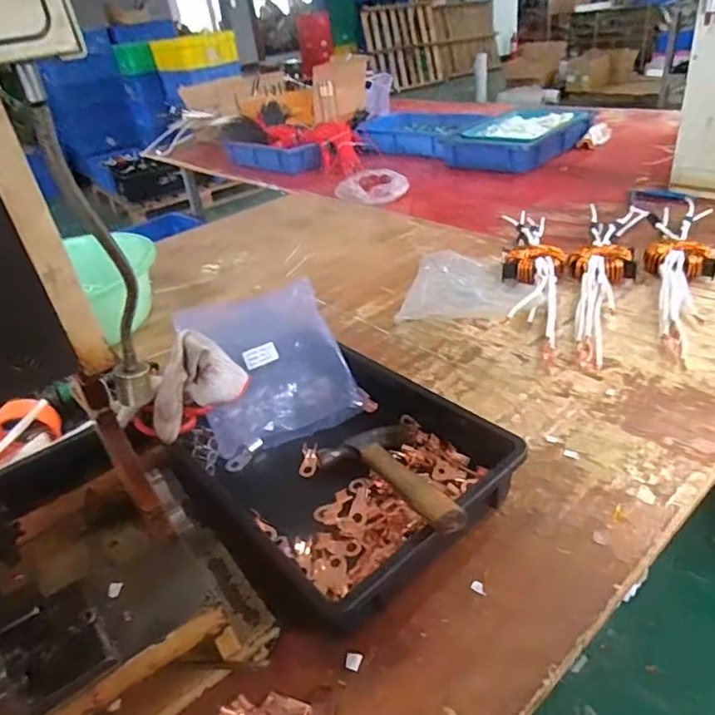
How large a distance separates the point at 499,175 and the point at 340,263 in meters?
0.602

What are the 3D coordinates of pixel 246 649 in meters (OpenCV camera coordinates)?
(-0.087, 0.228, 0.433)

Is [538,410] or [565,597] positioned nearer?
[565,597]

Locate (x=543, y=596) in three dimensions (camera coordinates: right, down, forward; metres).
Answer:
(0.151, 0.194, 0.451)

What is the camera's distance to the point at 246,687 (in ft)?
1.358

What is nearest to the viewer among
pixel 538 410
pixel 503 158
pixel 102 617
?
pixel 102 617

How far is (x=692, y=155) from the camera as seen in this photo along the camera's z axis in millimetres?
1089

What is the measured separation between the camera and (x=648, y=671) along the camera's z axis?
104.1 cm

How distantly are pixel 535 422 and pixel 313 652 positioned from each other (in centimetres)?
33.2

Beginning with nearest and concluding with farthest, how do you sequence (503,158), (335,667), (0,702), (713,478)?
(0,702)
(335,667)
(713,478)
(503,158)

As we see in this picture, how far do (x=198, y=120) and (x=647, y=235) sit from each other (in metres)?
1.449

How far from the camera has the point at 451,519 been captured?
42.5 centimetres

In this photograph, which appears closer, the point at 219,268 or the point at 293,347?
the point at 293,347

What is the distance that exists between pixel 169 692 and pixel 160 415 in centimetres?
25.3

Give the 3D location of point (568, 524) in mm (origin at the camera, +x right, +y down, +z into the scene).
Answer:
(191, 151, 502)

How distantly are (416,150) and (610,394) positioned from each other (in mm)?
1157

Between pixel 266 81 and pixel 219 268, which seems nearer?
pixel 219 268

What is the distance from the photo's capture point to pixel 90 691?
0.353 meters

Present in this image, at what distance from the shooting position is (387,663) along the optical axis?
1.392 feet

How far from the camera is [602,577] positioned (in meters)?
0.456

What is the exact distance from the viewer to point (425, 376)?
0.710 meters

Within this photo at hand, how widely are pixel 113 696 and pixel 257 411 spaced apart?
33.8 centimetres

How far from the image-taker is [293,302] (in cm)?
71.8
